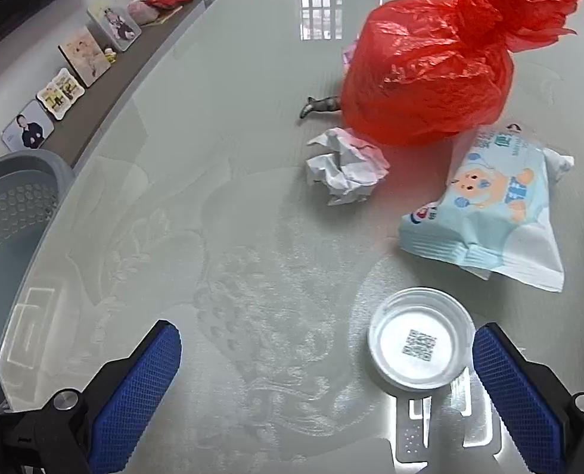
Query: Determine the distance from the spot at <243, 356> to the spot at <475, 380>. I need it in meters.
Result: Straight line: 0.093 metres.
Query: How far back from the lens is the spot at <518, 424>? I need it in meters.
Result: Looks like 0.070 metres.
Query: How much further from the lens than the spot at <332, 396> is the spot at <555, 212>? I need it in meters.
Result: I'd say 0.038 metres.
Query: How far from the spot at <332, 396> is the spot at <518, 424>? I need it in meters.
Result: About 0.072 metres apart.
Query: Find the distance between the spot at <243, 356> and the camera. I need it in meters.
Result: Somewhere near 0.140 metres.
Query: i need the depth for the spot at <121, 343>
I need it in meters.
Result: I'd estimate 0.147 metres.
